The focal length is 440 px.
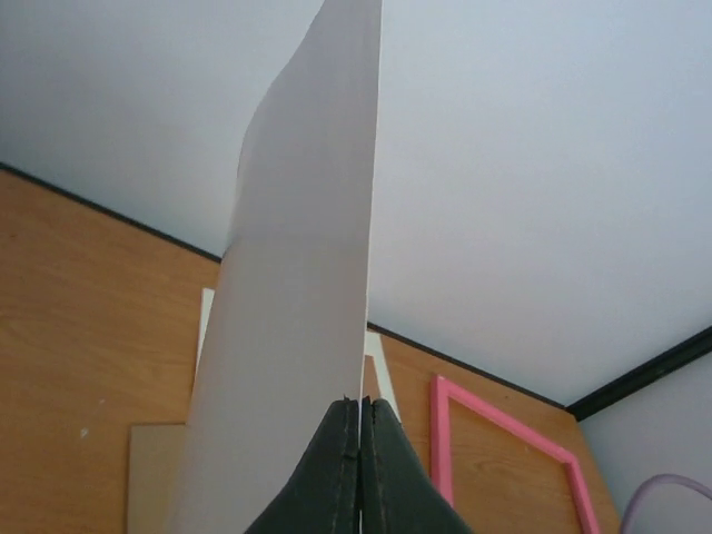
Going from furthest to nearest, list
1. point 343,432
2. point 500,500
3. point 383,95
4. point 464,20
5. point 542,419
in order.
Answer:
1. point 542,419
2. point 500,500
3. point 383,95
4. point 464,20
5. point 343,432

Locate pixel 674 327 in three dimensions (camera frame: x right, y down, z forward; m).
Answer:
(0.603, 0.111, 0.805)

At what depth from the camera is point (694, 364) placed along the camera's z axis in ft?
2.705

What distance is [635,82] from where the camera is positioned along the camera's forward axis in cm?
50.9

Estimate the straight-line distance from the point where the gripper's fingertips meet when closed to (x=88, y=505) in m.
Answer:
0.392

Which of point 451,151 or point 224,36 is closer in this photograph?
point 224,36

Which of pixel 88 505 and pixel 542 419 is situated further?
pixel 542 419

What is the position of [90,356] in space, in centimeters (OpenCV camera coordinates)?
(-27.2, 9.2, 44.9)

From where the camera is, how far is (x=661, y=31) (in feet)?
1.554

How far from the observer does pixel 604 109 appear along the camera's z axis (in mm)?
530

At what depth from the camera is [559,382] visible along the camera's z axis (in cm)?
91.2

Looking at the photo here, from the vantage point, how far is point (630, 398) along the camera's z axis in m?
0.898

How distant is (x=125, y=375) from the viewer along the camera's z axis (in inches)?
17.93

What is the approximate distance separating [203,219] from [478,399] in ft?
1.764

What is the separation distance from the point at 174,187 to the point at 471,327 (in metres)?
0.545

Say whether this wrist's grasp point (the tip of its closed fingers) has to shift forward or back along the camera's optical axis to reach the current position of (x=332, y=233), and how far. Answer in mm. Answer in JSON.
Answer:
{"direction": "forward", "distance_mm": 35}

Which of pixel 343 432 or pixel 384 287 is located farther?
pixel 384 287

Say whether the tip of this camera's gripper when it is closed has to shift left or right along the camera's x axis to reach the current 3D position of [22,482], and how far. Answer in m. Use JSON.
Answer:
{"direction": "left", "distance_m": 0.272}

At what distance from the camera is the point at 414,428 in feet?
2.101

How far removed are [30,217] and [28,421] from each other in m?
0.255

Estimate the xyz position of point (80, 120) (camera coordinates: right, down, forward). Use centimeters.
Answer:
(-33.4, -18.2, 52.9)

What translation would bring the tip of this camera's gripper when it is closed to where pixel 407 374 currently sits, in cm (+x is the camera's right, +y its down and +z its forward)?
(8.9, 13.8, 61.7)

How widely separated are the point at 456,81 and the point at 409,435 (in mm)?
476

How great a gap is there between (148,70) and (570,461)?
2.965 feet

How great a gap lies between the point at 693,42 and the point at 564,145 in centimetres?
16.1

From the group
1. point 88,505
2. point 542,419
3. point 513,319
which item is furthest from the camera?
point 542,419

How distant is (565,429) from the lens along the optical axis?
86.9 centimetres
